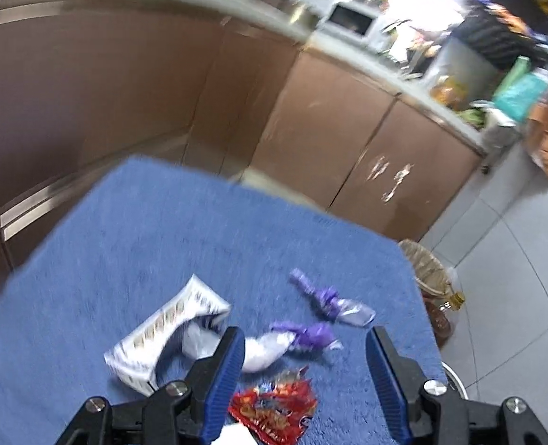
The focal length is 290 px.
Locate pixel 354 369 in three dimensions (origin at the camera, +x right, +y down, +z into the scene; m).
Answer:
(0.096, 0.180, 0.310)

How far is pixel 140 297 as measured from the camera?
28.9cm

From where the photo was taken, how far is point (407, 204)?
121.2 centimetres

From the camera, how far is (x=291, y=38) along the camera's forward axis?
932 millimetres

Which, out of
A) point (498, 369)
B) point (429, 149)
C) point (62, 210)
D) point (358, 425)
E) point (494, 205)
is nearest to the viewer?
point (358, 425)

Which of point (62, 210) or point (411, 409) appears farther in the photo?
point (62, 210)

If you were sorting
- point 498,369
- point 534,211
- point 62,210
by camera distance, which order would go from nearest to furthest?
point 62,210, point 498,369, point 534,211

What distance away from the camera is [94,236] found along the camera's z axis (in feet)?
1.067

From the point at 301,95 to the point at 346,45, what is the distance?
2.039 ft

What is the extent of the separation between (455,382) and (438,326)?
9.58 inches

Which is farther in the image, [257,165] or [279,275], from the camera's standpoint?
[257,165]

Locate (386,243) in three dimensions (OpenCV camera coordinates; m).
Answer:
(0.236, 0.042, 0.573)

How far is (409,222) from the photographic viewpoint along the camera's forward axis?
1245 millimetres

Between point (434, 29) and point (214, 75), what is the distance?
1.400 m

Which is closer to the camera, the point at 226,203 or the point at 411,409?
the point at 411,409

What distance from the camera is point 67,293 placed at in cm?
25.2

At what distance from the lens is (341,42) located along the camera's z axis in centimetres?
143.0

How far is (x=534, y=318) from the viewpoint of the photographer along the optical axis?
485 mm

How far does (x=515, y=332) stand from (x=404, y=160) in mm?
824

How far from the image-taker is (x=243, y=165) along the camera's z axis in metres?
1.351

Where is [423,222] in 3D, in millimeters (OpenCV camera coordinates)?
(689, -13, 1215)

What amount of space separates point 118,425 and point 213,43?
73.6 cm

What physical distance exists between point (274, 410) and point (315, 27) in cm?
147.6
